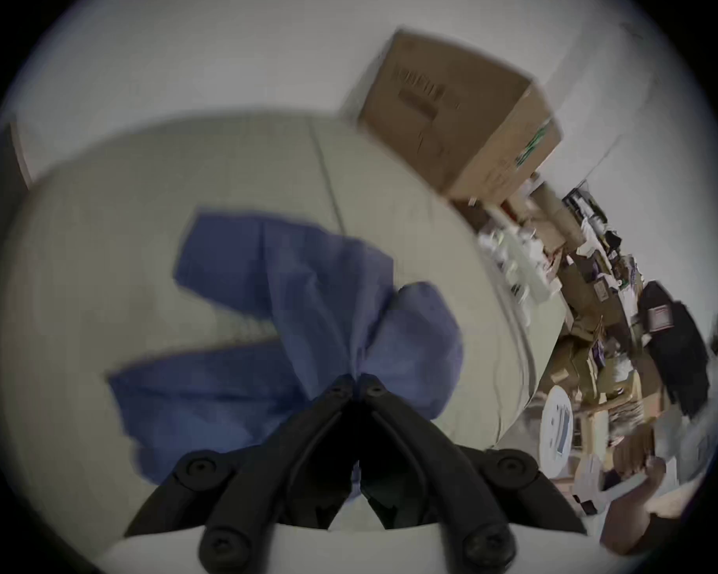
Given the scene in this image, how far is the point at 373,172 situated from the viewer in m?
0.55

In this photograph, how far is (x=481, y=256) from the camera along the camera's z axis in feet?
1.78

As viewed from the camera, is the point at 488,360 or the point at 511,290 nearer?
the point at 488,360

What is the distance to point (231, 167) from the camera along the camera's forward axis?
1.240 feet

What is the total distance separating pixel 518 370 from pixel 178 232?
0.71 meters

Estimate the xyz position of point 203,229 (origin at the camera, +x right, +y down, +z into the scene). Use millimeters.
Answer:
(-239, -89, 282)

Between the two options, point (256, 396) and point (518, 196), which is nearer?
point (256, 396)

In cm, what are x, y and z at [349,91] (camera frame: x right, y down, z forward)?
(-3.8, -82.2, 69.9)

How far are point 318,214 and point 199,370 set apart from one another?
0.32 meters

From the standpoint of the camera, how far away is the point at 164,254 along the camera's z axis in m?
0.24

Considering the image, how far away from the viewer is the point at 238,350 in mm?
224

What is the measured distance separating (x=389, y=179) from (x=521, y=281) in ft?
1.53

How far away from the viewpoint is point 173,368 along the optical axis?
0.592 feet

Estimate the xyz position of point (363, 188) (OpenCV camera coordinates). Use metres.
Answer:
(0.010, -0.230, 0.488)

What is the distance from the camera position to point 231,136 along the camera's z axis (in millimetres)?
439

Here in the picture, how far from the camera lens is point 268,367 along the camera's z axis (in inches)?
8.88

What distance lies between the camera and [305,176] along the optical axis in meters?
0.44

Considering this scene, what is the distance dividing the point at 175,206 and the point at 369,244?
36.1 centimetres

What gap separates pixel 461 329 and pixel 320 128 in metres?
0.72

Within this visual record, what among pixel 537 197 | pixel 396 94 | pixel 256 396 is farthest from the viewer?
pixel 537 197

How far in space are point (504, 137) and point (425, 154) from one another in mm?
272

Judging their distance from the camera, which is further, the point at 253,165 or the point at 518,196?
the point at 518,196

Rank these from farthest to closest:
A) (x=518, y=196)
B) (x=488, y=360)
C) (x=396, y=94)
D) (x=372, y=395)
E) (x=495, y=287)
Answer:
(x=518, y=196), (x=396, y=94), (x=495, y=287), (x=488, y=360), (x=372, y=395)
